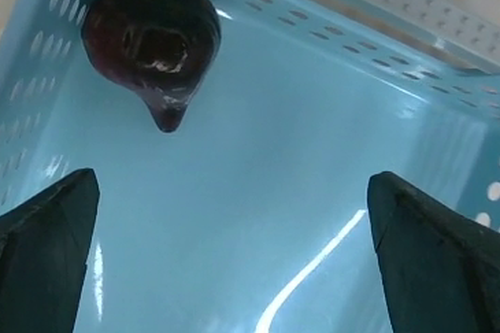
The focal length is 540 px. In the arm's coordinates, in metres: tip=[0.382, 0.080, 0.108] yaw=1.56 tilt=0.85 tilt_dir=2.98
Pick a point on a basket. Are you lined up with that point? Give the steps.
Basket: at (233, 325)
Going straight down, the gripper lands at: (201, 154)
Gap right in the picture ≈ 0.016 m
Gap up in the picture ≈ -0.080 m
Picture right, in the arm's axes = (cos(yaw), sin(yaw)) = (cos(1.56), sin(1.56)) = (0.011, 1.000)
Picture up, in the arm's axes = (-sin(yaw), cos(yaw)) = (-1.000, 0.011)
Move = gap right × picture right + gap up × picture up = 0.016 × (0.011, 1.000) + (-0.080) × (-1.000, 0.011) = (0.080, 0.015) m
New position = tip + move = (0.382, 0.080) + (0.080, 0.015) = (0.462, 0.095) m
Length of the move = √(0.080² + 0.015²) = 0.081 m
Lined up (within 0.02 m)? 0.081 ≥ 0.02, so no
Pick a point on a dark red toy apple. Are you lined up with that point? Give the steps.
Dark red toy apple: at (151, 30)
Going straight down, the gripper lands at: (201, 154)
Gap right in the picture ≈ -0.022 m
Gap up in the picture ≈ 0.048 m
Picture right, in the arm's axes = (cos(yaw), sin(yaw)) = (cos(1.56), sin(1.56)) = (0.011, 1.000)
Picture up, in the arm's axes = (-sin(yaw), cos(yaw)) = (-1.000, 0.011)
Move = gap right × picture right + gap up × picture up = -0.022 × (0.011, 1.000) + 0.048 × (-1.000, 0.011) = (-0.048, -0.021) m
New position = tip + move = (0.382, 0.080) + (-0.048, -0.021) = (0.334, 0.059) m
Length of the move = √((-0.048)² + (-0.021)²) = 0.052 m
Lined up (within 0.02 m)? 0.052 ≥ 0.02, so no
